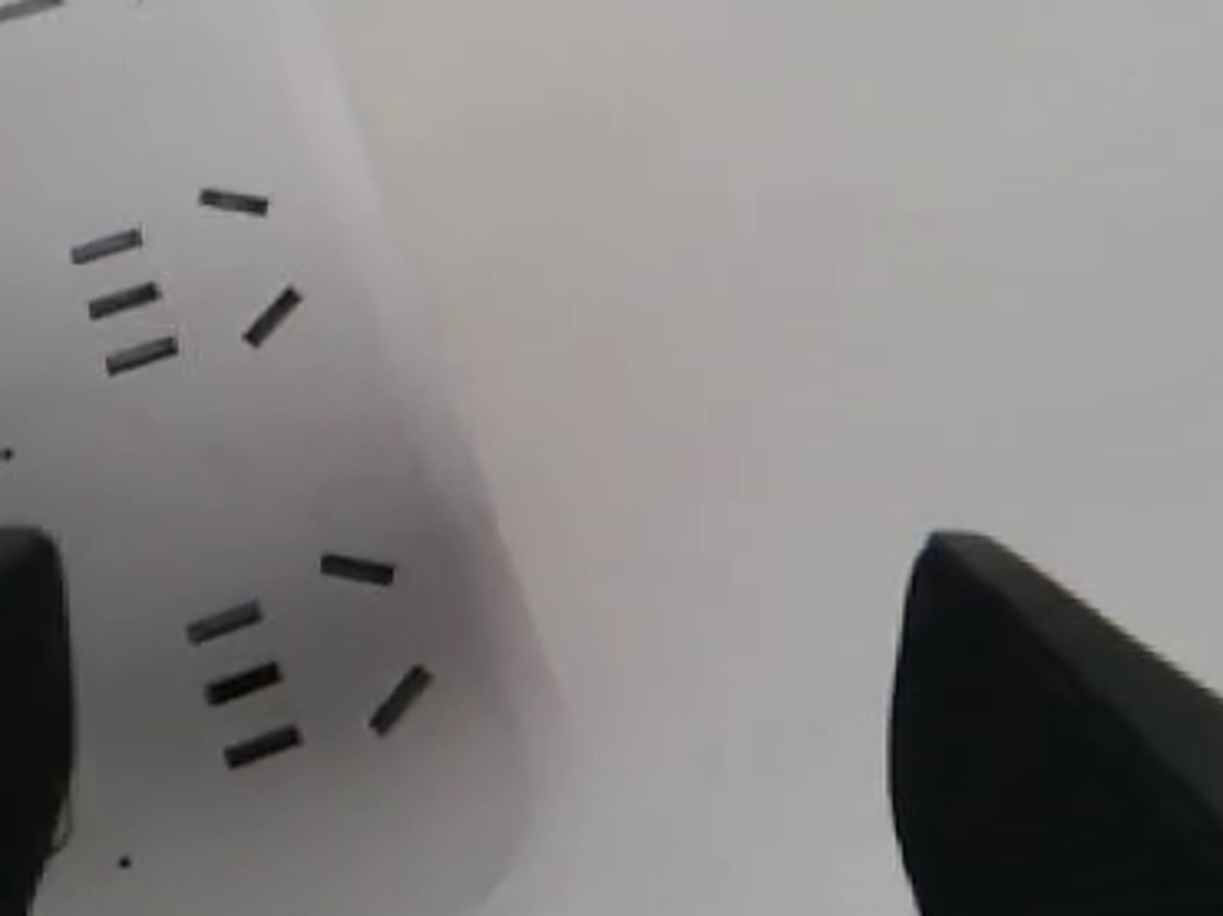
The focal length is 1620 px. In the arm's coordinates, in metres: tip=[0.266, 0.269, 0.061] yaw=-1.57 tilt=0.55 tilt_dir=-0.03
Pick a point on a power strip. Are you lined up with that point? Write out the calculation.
Power strip: pixel (21, 170)
Spot straight below the gripper: (460, 699)
Error right in the image ≈ -0.049 m
Error up in the image ≈ 0.056 m
Image right, in the arm's axes = (cos(yaw), sin(yaw)) = (cos(-1.57), sin(-1.57)) = (0.001, -1.000)
Image up, in the arm's axes = (-sin(yaw), cos(yaw)) = (1.000, 0.001)
Move = error right · image right + error up · image up = -0.049 · (0.001, -1.000) + 0.056 · (1.000, 0.001) = (0.056, 0.049) m
Goal = tip + move = (0.266, 0.269) + (0.056, 0.049) = (0.322, 0.318) m
Distance to move = √(0.056² + 0.049²) = 0.074 m
Lined up (within 0.02 m)? 0.074 ≥ 0.02, so no
